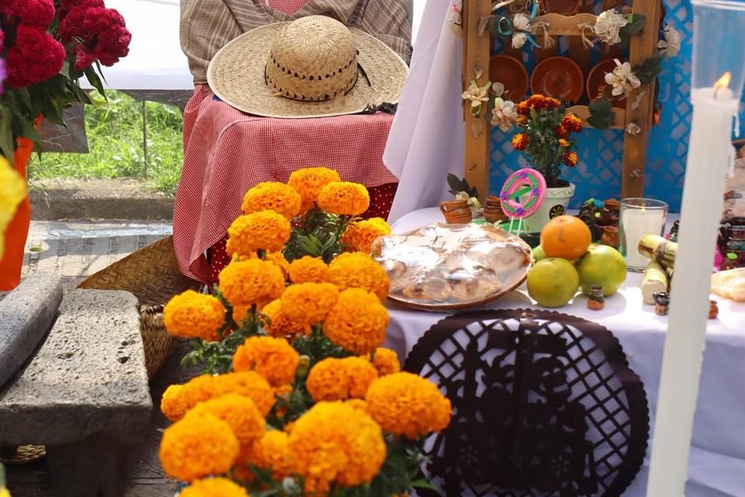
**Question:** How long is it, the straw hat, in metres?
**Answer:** 0.42 meters.

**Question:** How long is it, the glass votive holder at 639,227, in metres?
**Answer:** 0.11 meters.

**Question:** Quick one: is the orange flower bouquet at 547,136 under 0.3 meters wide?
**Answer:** Yes.

